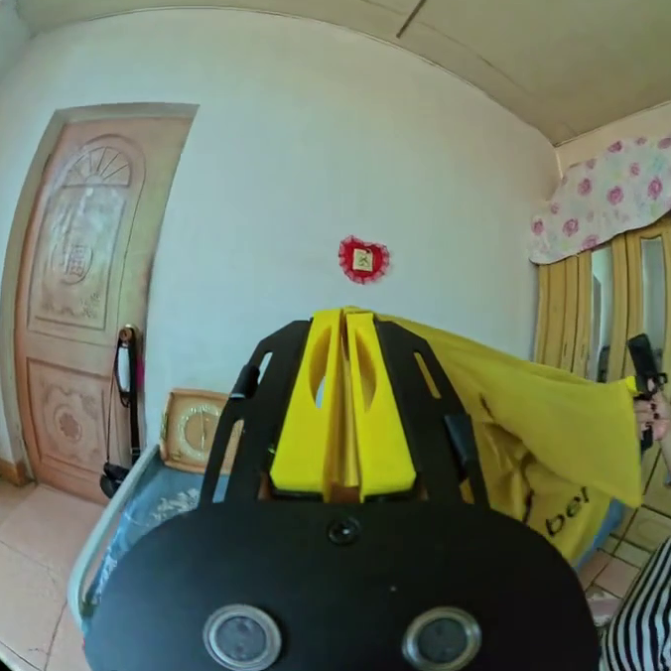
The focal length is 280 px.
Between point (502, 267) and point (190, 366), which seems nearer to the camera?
point (190, 366)

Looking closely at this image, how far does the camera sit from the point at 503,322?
2.086m

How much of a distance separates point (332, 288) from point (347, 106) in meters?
1.361

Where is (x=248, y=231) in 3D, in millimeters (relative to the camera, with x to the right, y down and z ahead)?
(-511, -600, 1514)

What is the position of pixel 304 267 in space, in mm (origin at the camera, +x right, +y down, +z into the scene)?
(-188, -404, 1623)

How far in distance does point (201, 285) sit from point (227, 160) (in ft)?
2.586

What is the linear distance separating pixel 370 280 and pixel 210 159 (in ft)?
4.179

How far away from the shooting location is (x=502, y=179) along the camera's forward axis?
2.031 m

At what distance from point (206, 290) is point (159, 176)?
821 mm

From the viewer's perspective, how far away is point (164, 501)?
1.066 meters

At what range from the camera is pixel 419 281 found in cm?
183.5

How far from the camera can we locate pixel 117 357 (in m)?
1.380

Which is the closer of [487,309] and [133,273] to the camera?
[133,273]

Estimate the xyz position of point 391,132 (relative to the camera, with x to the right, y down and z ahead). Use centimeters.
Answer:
(40.8, -149.6, 170.4)

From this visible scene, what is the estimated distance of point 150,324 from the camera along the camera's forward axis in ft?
4.609

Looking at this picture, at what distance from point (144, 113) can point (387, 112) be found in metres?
1.786

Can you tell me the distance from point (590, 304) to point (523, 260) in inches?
28.51

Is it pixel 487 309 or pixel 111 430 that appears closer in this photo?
pixel 111 430

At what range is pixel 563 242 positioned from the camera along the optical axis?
190.5 cm

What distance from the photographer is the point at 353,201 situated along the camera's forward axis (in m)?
1.671

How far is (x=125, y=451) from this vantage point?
139.8 cm
